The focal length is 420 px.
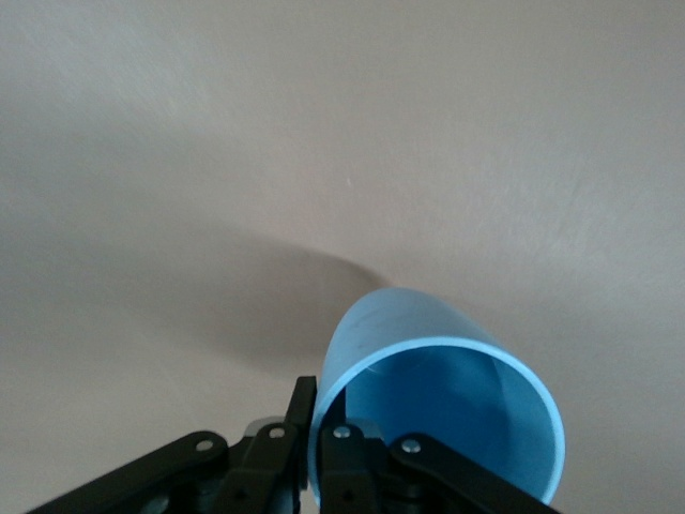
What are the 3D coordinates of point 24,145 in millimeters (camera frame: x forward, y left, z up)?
(224, 175, 64)

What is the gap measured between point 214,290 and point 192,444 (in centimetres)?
14.2

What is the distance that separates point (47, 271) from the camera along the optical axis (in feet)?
0.780

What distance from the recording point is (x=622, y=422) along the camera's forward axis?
267mm

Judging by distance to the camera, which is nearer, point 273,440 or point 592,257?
point 273,440

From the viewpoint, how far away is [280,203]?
0.769 ft

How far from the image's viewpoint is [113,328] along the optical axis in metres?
0.246

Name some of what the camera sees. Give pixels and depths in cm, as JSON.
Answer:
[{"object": "blue cup", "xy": [428, 369], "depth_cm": 21.2}]

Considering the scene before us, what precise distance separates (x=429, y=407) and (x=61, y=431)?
0.230 meters

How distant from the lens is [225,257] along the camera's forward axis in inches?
9.43

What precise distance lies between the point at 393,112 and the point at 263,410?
194mm

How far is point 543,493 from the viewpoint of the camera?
0.122 metres

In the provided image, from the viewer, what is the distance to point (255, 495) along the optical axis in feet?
0.281

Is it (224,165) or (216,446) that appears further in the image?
(224,165)

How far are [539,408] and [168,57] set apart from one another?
23.5 cm

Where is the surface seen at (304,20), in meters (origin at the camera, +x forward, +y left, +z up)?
(0.216, 0.022, 0.126)

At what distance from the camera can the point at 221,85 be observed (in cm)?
22.1

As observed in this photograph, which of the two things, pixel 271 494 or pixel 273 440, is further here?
pixel 273 440
